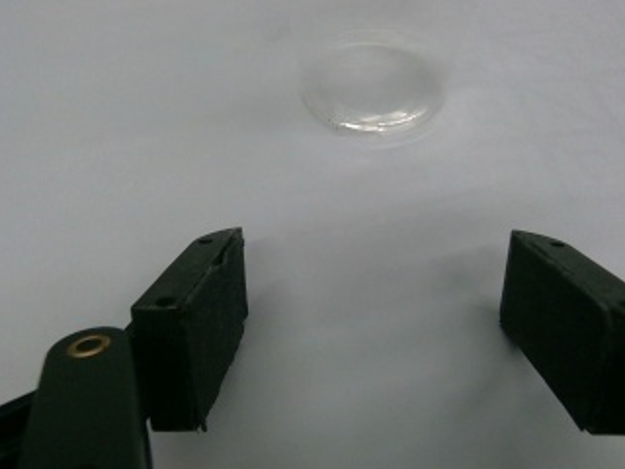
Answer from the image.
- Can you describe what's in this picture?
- A black gripper with two open jaws is over a plain whitish surface, with a clear round object lying beyond it.
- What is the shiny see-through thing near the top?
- A clear round object, possibly a cup
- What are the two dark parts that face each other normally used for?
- They close together to grip and hold objects.
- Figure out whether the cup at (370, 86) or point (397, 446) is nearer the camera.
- Point (397, 446), by the look of it.
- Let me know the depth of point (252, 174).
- It's roughly 14 cm from the lens.
